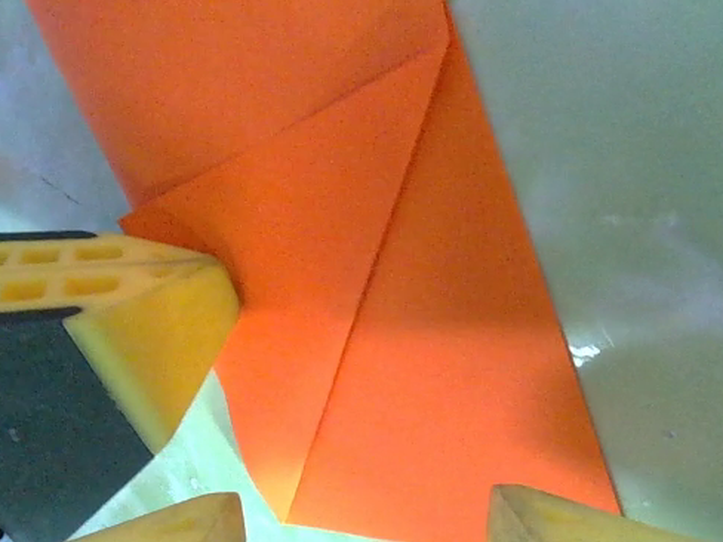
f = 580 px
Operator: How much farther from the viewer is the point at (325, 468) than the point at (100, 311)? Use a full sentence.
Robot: The difference in camera distance, the point at (325, 468) minus the point at (100, 311), is 4.1 cm.
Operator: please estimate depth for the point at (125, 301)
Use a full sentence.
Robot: From the viewpoint of this photo, the point at (125, 301) is 10.8 cm away.
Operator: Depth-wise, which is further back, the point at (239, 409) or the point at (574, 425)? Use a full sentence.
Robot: In terms of distance to the camera, between the point at (239, 409) and the point at (574, 425) the larger belongs to the point at (239, 409).
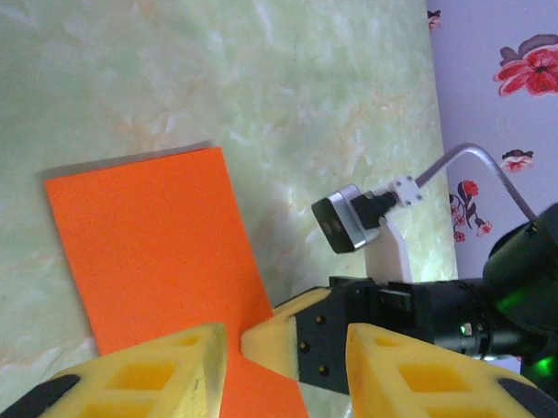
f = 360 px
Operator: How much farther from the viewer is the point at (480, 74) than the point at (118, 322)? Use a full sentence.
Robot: The difference in camera distance, the point at (480, 74) minus the point at (118, 322), is 38.5 cm.
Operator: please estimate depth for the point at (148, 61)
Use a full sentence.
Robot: From the viewpoint of this photo, the point at (148, 61) is 19.6 cm away.
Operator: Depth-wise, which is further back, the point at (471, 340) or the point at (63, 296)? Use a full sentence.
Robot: In terms of distance to the camera, between the point at (471, 340) and the point at (63, 296) the larger belongs to the point at (471, 340).
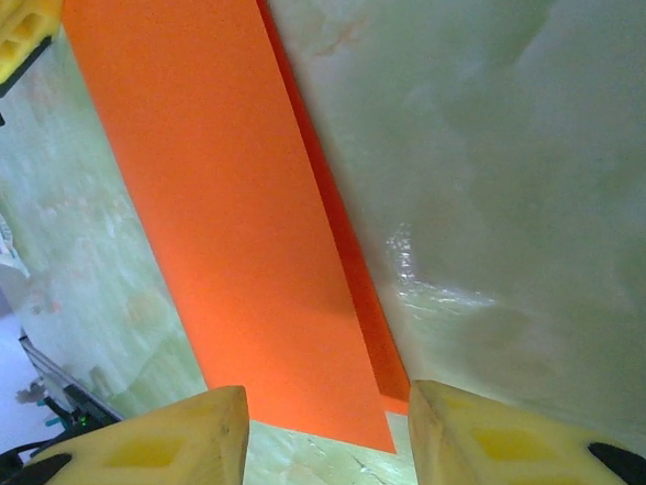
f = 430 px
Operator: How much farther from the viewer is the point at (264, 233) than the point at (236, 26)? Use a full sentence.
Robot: The difference in camera distance, the point at (264, 233) minus the point at (236, 26), is 2.6 cm.
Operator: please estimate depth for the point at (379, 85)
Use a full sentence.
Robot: From the viewpoint of this photo, the point at (379, 85) is 8.2 cm away.
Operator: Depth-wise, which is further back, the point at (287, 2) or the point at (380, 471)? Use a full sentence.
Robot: In terms of distance to the camera, between the point at (287, 2) and the point at (380, 471) the larger belongs to the point at (380, 471).
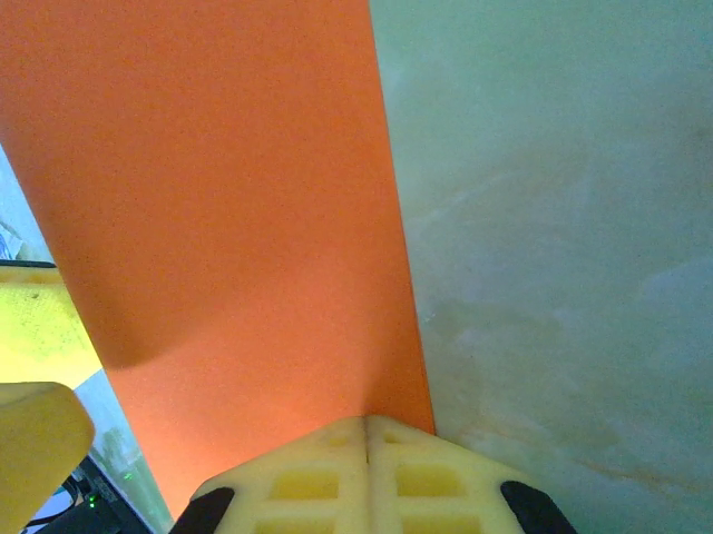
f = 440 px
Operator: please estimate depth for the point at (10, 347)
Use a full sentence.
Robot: From the viewpoint of this photo, the point at (10, 347) is 12.5 cm away.
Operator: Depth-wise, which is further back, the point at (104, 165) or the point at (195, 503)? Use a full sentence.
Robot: In terms of distance to the camera, between the point at (104, 165) and the point at (195, 503) the larger belongs to the point at (104, 165).
